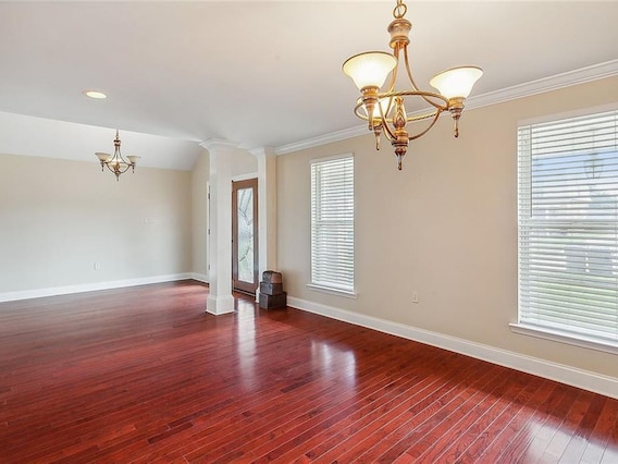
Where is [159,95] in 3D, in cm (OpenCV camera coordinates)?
(-138, -126, 320)

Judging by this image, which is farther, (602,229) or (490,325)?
(490,325)

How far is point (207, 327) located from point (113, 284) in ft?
12.4

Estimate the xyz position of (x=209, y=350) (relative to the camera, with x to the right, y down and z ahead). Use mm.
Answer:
(-1055, 1251, 3660)

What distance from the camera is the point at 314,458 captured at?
196 cm

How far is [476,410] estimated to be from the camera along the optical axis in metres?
2.44

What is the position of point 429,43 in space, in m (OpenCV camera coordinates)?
(0.79, -1.25, 2.27)

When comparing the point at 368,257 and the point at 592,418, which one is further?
the point at 368,257

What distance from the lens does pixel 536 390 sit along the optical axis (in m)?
2.72

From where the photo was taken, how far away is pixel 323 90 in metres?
3.12

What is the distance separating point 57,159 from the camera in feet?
21.1

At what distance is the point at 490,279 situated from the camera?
3.27 m

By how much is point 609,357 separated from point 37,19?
14.8 feet

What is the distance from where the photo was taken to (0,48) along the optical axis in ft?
7.63

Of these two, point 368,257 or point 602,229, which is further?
point 368,257

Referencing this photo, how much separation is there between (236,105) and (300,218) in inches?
86.2

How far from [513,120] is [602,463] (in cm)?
260

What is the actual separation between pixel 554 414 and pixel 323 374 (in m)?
1.71

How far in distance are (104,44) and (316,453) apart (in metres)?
2.88

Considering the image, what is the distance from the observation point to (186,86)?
9.83 feet

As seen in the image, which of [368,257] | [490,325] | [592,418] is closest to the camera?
[592,418]

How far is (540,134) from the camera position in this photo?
2.96m

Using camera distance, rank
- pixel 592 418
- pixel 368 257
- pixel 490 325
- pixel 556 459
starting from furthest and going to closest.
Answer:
pixel 368 257
pixel 490 325
pixel 592 418
pixel 556 459
